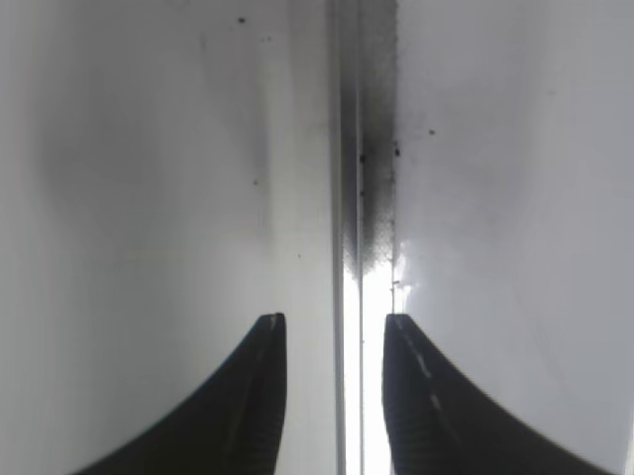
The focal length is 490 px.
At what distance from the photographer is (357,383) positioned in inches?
7.16

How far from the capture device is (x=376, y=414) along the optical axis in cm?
18.4

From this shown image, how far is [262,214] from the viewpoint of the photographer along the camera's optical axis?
16.6 centimetres

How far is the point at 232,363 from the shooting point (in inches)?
3.67

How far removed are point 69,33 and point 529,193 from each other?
0.15 meters

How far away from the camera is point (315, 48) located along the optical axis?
0.15 metres

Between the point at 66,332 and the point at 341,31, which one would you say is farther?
the point at 66,332

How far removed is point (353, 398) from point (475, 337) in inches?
1.99

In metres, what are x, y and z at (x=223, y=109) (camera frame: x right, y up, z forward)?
(-0.030, 0.036, 0.157)

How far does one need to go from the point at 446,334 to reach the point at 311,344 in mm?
49

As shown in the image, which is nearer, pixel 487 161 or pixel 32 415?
pixel 487 161

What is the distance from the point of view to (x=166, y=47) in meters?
0.15

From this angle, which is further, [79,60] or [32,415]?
[32,415]

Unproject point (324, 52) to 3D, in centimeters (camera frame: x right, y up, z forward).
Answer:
(0.2, 5.3, 15.3)

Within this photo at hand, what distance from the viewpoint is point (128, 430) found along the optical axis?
0.618 ft

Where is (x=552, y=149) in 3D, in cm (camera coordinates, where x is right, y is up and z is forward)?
(7.6, 2.3, 15.9)

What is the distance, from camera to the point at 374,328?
0.18 metres

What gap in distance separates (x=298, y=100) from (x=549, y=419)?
0.489 ft

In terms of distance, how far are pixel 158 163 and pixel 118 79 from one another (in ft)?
0.09

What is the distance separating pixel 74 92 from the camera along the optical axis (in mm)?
156

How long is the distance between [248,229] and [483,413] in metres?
0.11
